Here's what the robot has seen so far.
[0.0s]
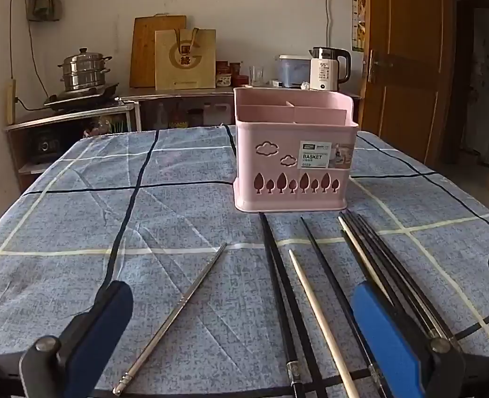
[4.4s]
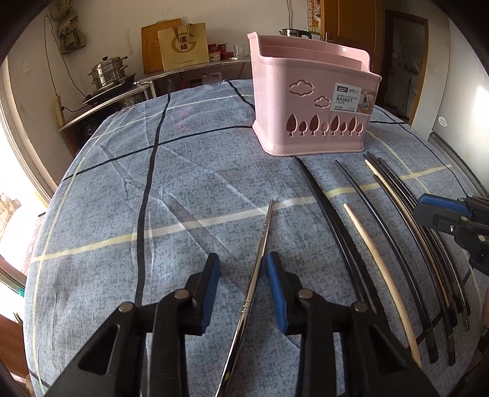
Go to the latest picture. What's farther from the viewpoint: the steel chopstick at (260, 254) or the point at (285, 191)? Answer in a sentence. Of the steel chopstick at (260, 254) and the point at (285, 191), the camera is farther from the point at (285, 191).
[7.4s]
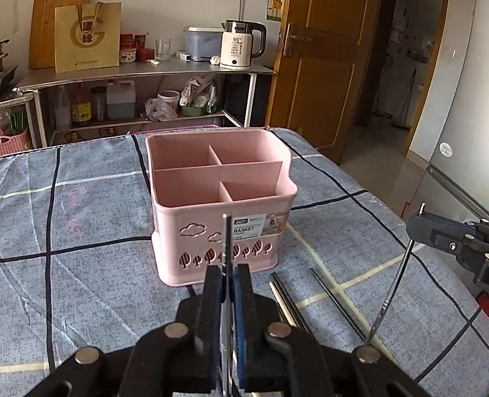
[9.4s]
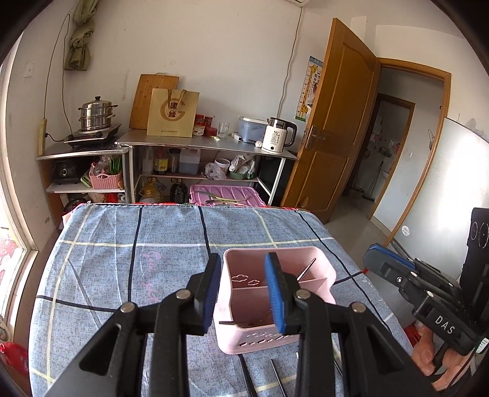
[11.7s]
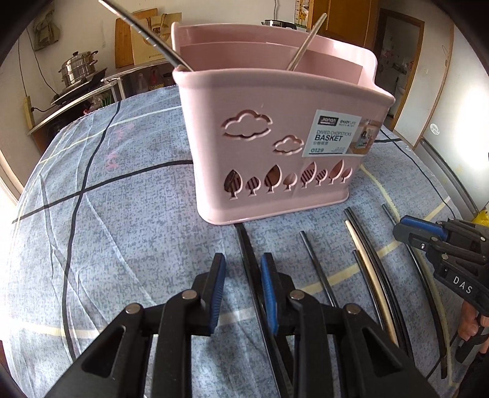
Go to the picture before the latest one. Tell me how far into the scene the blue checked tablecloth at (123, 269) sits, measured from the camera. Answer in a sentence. Measured from the camera, the blue checked tablecloth at (123, 269) is 29.4 cm away.
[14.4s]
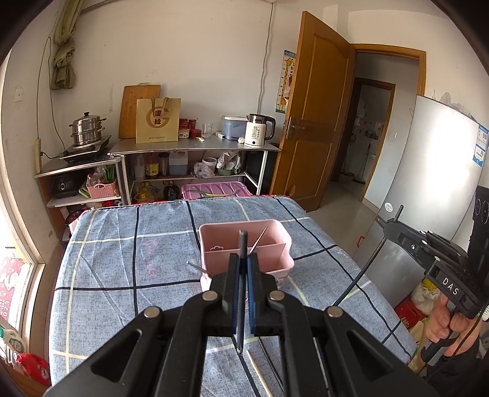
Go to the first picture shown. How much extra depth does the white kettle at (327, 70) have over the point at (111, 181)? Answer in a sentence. The depth of the white kettle at (327, 70) exceeds that of the point at (111, 181) by 84.4 cm.
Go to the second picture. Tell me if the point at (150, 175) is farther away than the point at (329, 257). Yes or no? yes
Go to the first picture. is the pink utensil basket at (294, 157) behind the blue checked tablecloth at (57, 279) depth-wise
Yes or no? yes
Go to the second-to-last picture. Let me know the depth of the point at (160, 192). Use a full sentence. The distance between the camera and the point at (160, 192) comes out to 16.0 cm.
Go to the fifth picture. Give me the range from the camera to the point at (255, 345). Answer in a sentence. The point at (255, 345) appears at a camera distance of 9.2 cm.
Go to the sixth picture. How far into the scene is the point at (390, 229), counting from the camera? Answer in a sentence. The point at (390, 229) appears at a camera distance of 14.4 cm.
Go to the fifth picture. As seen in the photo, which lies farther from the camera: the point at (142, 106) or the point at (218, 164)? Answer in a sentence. Seen from the camera, of the point at (142, 106) and the point at (218, 164) the further one is the point at (142, 106).
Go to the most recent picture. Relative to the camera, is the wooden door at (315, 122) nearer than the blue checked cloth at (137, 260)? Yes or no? no
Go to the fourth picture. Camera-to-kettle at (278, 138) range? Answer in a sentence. The z-distance from the camera to the kettle at (278, 138) is 114.9 cm.
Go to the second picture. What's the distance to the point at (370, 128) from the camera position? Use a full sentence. The distance between the camera and the point at (370, 128) comes out to 25.2 cm.
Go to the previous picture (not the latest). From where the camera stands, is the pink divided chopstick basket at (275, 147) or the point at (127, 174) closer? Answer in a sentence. Out of the pink divided chopstick basket at (275, 147) and the point at (127, 174), closest to the camera is the pink divided chopstick basket at (275, 147).
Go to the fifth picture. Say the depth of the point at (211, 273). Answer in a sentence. Along the camera's viewing axis, the point at (211, 273) is 9.7 cm out.
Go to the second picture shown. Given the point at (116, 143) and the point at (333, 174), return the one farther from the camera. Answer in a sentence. Between the point at (116, 143) and the point at (333, 174), the object deeper in the scene is the point at (116, 143).
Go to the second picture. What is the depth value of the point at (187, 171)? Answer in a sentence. The point at (187, 171) appears at a camera distance of 19.1 cm.
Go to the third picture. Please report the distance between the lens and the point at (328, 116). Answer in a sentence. As far as I can tell, the point at (328, 116) is 178.4 cm from the camera.
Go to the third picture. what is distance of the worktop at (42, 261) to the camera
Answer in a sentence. The camera is separated from the worktop at (42, 261) by 28.7 cm.
